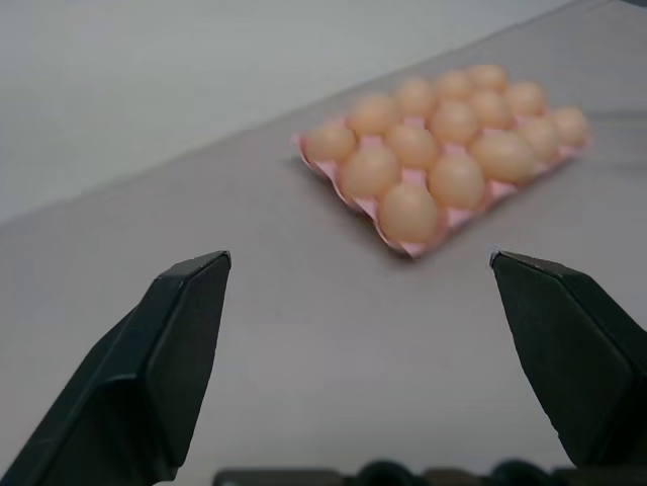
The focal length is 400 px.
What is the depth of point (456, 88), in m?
0.32
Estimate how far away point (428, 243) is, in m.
0.26
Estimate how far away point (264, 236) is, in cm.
25.9
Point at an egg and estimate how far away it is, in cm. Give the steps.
Position in the image: (407, 212)
Edges: (378, 213), (437, 213)
Size in the image = 437 - 378 = 59 px
Physical size ≈ 3.8 cm
Distance from the camera = focal length × physical size / size in the image = 400 × 3.8 / 59 = 25.8 cm
